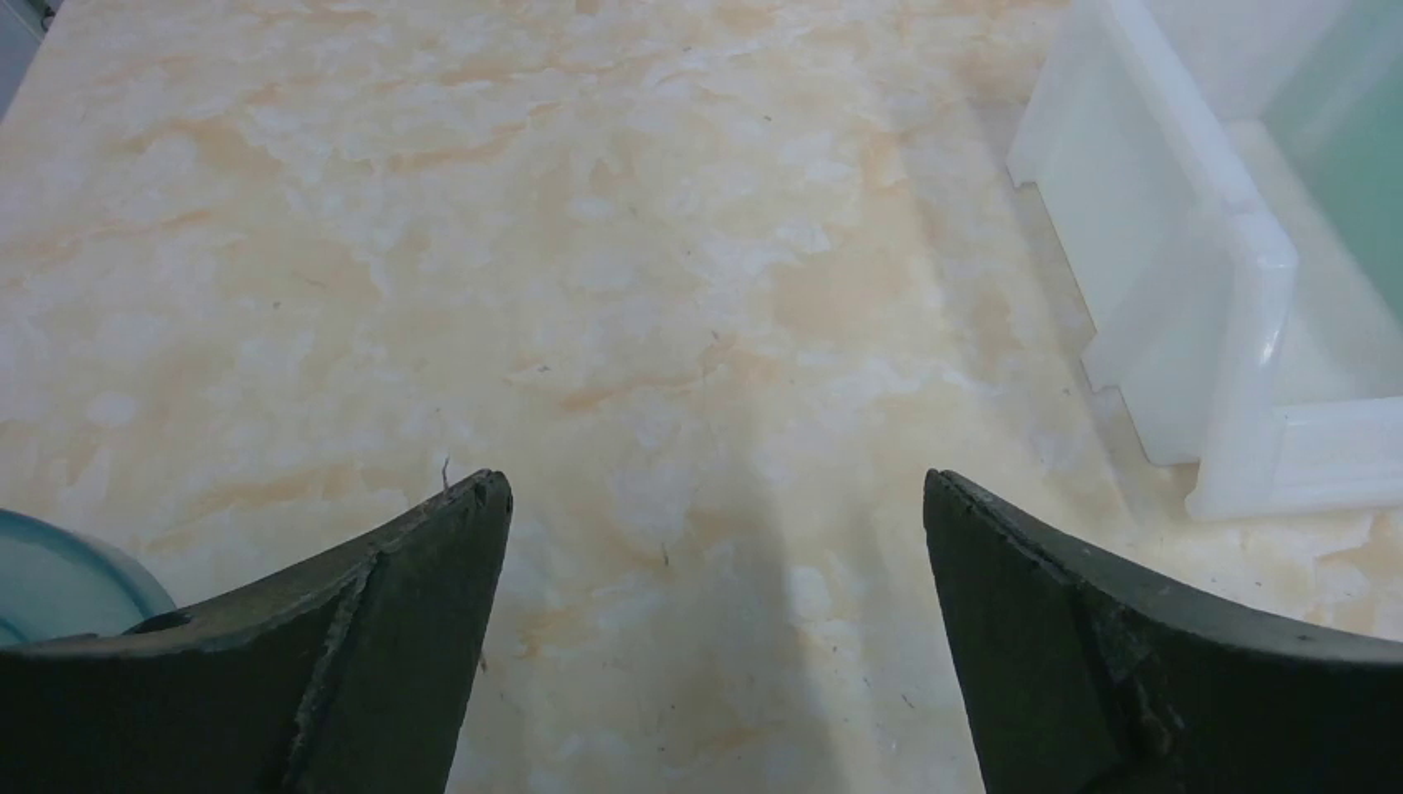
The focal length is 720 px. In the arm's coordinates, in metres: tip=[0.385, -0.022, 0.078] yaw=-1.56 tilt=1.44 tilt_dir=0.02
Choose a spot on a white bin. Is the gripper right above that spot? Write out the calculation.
White bin: pixel (1244, 346)
Where the gripper would land: (725, 583)
Gap right in the picture ~ 0.121 m
Gap up in the picture ~ 0.034 m
Picture right, in the arm's axes = (cos(yaw), sin(yaw)) = (cos(-1.56), sin(-1.56)) = (0.011, -1.000)
Picture up, in the arm's axes = (-sin(yaw), cos(yaw)) = (1.000, 0.011)
Move = gap right * picture right + gap up * picture up = 0.121 * (0.011, -1.000) + 0.034 * (1.000, 0.011) = (0.035, -0.121) m
New position = tip + move = (0.385, -0.022) + (0.035, -0.121) = (0.420, -0.143) m
Distance to move = sqrt(0.035**2 + (-0.121)**2) = 0.126 m
Lined up (within 0.02 m)? 0.126 >= 0.02, so no
